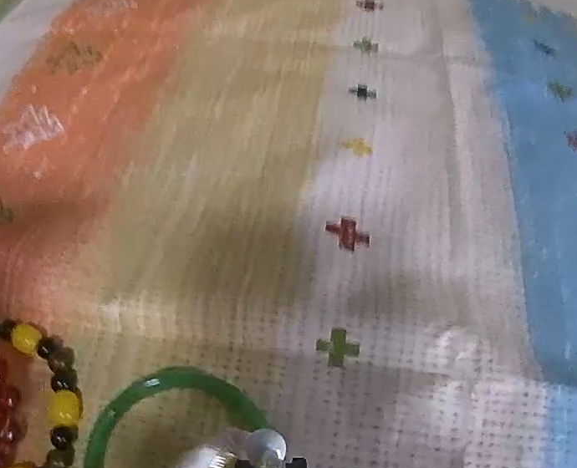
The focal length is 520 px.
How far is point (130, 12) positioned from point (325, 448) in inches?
13.24

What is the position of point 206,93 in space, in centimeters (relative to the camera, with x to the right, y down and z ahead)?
(-4.7, -8.4, 29.3)

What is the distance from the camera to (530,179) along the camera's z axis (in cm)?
26.0

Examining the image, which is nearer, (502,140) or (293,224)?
(293,224)

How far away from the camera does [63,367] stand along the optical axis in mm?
189

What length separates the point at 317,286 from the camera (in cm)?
20.8

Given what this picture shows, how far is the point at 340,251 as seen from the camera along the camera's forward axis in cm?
22.0

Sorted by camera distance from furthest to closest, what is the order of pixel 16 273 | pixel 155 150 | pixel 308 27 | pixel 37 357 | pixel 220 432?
pixel 308 27
pixel 155 150
pixel 16 273
pixel 37 357
pixel 220 432

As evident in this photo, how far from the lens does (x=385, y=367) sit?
0.187 m

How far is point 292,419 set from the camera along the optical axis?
0.176 meters

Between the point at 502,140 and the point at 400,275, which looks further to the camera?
the point at 502,140

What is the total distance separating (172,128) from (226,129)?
29 mm

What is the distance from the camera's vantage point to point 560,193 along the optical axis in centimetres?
25.7

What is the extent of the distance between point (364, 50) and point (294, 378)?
23.1 centimetres

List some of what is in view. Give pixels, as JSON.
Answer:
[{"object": "pale bracelet", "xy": [268, 450]}, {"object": "brown-and-yellow bracelet", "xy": [57, 395]}]

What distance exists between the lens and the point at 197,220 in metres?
0.233

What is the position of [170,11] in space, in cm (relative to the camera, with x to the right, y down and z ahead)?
(-8.5, -17.1, 35.5)

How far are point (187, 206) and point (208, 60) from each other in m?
0.124
